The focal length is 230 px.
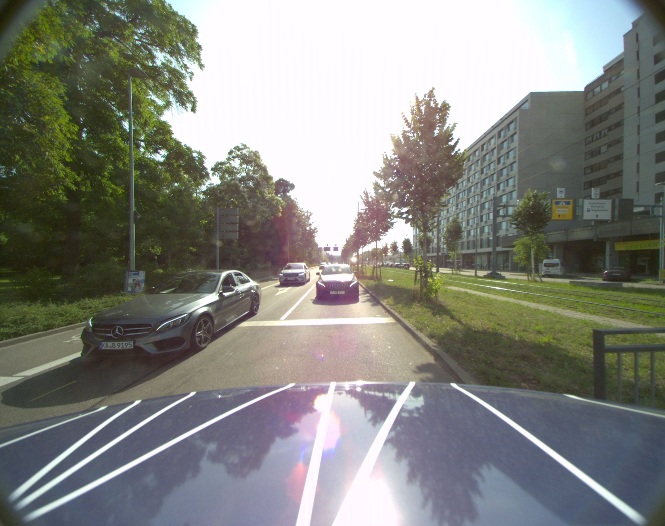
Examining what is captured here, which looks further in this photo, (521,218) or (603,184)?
(603,184)

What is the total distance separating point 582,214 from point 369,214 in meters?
19.4

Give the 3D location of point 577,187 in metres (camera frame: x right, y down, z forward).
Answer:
(46.43, -14.94, 44.49)

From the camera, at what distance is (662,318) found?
22.1ft

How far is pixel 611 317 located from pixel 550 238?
3981 cm

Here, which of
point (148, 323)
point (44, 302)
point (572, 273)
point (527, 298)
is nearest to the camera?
point (148, 323)

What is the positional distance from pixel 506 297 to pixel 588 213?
1868 cm

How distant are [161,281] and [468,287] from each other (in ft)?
54.7

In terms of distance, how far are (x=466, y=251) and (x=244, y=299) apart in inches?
2684

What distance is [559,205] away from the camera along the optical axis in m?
20.7

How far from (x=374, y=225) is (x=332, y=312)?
36.3 feet

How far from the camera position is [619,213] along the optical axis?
20.7 m

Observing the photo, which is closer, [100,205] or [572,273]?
[100,205]

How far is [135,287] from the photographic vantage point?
894 cm

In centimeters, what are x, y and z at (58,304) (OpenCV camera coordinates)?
(-965, 137, 819)

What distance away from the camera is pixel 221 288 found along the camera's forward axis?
608cm

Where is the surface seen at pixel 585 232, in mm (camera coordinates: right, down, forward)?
(34045, -4495, 31568)

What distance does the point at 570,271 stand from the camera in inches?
1469

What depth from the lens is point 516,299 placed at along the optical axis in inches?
409

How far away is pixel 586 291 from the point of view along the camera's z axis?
40.0 ft

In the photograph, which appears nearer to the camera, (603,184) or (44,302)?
(44,302)

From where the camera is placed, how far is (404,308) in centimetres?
771

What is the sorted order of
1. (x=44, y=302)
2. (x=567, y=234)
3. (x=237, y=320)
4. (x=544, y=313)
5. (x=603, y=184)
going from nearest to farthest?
1. (x=237, y=320)
2. (x=544, y=313)
3. (x=44, y=302)
4. (x=567, y=234)
5. (x=603, y=184)
